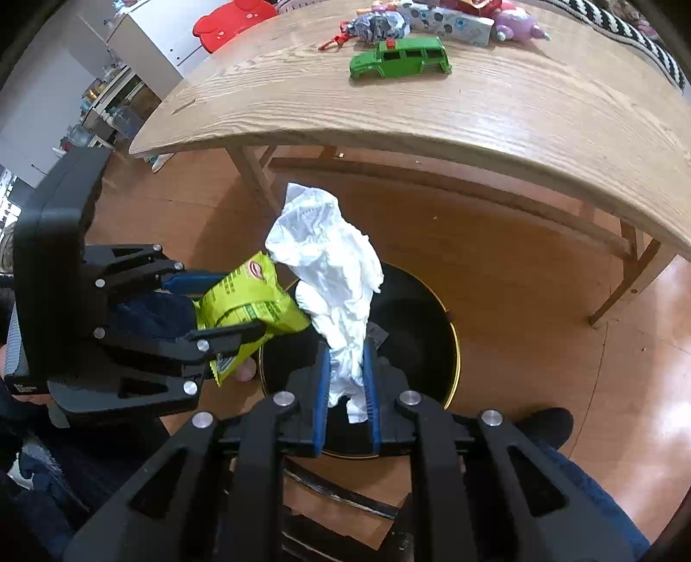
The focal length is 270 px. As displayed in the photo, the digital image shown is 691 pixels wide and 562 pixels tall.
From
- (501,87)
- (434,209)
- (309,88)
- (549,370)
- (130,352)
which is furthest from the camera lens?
(434,209)

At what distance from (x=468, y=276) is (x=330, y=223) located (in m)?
0.48

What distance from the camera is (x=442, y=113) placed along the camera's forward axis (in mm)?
131

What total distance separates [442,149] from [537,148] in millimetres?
58

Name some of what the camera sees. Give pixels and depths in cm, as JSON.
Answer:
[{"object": "wood-grain table", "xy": [540, 121], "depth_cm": 11.0}, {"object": "glossy green toy car", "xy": [400, 59], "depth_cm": 14.0}, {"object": "crumpled white tissue", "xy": [328, 260], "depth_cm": 11.4}]

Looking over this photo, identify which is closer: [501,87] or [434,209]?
[501,87]

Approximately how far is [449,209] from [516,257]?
0.636ft

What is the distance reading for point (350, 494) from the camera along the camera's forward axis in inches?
16.40

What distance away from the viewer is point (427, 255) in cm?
56.3

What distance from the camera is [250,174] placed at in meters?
0.43

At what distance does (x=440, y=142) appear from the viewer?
12.7 centimetres

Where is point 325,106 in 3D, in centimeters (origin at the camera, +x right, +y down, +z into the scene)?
(-1.5, -12.9, 16.2)

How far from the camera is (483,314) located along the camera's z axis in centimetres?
48.8

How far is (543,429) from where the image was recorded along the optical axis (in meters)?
0.31

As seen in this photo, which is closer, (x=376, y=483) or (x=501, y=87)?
(x=501, y=87)

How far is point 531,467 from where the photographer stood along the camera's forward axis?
44 mm

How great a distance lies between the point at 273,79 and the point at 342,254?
234 millimetres

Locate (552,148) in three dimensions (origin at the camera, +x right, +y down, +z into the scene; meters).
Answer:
(0.119, -0.077, 0.103)
